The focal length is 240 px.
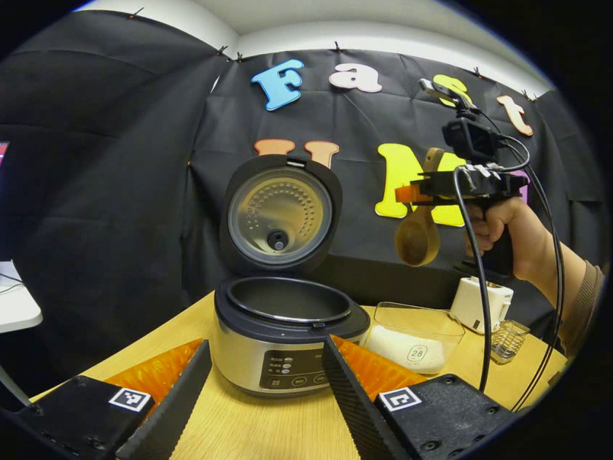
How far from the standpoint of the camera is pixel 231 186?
0.342m

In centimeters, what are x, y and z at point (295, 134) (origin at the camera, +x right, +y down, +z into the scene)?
(-3.0, -41.5, 81.7)

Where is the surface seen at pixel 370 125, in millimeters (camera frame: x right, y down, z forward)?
(250, -437, 758)

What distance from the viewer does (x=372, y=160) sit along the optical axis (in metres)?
0.752

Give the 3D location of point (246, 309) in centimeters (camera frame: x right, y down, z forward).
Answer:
(-6.5, 10.1, 23.9)

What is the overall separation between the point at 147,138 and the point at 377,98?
0.905 meters

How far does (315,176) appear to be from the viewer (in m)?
0.384

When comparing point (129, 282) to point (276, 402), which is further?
point (129, 282)

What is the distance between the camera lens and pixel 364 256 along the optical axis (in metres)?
0.733

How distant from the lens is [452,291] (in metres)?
0.706

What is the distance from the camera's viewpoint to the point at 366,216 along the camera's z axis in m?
0.746

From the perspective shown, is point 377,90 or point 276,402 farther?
point 377,90

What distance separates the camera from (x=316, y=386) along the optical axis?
0.734 feet

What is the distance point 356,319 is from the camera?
0.276 metres

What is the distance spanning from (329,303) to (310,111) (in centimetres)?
82.1

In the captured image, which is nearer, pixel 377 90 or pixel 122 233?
pixel 122 233

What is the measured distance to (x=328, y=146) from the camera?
792mm

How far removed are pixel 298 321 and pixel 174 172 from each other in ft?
2.672

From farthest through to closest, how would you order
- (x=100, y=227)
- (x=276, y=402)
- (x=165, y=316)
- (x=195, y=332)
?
(x=165, y=316) → (x=100, y=227) → (x=195, y=332) → (x=276, y=402)

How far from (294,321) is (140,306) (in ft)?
2.530

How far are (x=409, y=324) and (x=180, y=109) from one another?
4.001 ft

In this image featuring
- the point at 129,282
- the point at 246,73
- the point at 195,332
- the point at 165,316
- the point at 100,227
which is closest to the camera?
the point at 195,332

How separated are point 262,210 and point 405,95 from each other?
32.93 inches
